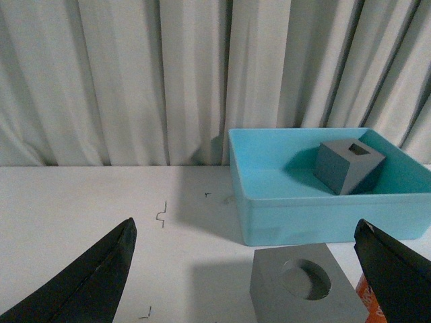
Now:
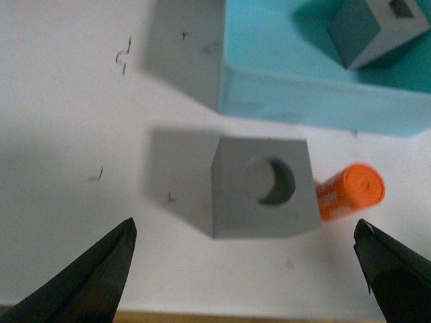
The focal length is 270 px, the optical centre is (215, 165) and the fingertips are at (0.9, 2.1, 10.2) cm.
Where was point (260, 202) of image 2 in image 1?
[305, 299]
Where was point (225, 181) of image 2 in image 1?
[268, 285]
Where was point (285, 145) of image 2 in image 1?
[309, 248]
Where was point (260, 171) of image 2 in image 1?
[296, 275]
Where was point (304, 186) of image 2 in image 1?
[338, 279]
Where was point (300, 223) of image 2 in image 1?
[348, 313]
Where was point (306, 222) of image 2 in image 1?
[353, 311]
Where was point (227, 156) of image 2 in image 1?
[264, 264]
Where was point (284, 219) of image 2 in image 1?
[331, 310]
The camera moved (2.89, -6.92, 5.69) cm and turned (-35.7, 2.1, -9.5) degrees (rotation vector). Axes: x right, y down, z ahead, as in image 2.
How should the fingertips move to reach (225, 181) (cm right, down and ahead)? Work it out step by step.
In image 1: (268, 285)
Lens distortion: small
Corrected for the turn = (268, 285) rotated by (35.7, -2.1, 9.5) degrees = (249, 115)
Shift in y = 115 − 181 = -66 px
Pixels from centre = 115 − 165 = -50 px
Depth = (focal length × move down − pixels from centre × move ahead) / shift = (270 × (-6.92) − (-50) × 5.69) / (-66) = (-1868.4 − (-284.5)) / (-66) = -1583.9 / (-66) = 24.0 cm
Right of the camera = (x − centre x) × depth / focal length = (225 − 215) × 24.0 / 270 = 0.9 cm
Down from the camera = (y − centre y) × depth / focal length = (181 − 165) × 24.0 / 270 = 1.4 cm
From the fingertips = (right, down, depth) − fingertips = (0.9, 1.4, 24.0) − (0.9, 2.1, 10.2) = (0.0, -0.7, 13.8) cm
Is that point where the fingertips would close? no
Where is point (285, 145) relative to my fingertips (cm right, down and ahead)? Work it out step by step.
In image 1: (309, 248)
Lens distortion: small
Corrected for the turn = (309, 248) rotated by (35.7, -2.1, 9.5) degrees = (297, 89)
Shift in y = 89 − 145 = -56 px
Pixels from centre = 89 − 165 = -76 px
Depth = (focal length × move down − pixels from centre × move ahead) / shift = (270 × (-6.92) − (-76) × 5.69) / (-56) = (-1868.4 − (-432.44)) / (-56) = -1435.96 / (-56) = 25.6 cm
Right of the camera = (x − centre x) × depth / focal length = (285 − 215) × 25.6 / 270 = 6.6 cm
Down from the camera = (y − centre y) × depth / focal length = (145 − 165) × 25.6 / 270 = -1.9 cm
From the fingertips = (right, down, depth) − fingertips = (6.6, -1.9, 25.6) − (0.9, 2.1, 10.2) = (5.7, -4.0, 15.4) cm
Is that point where the fingertips would close? no
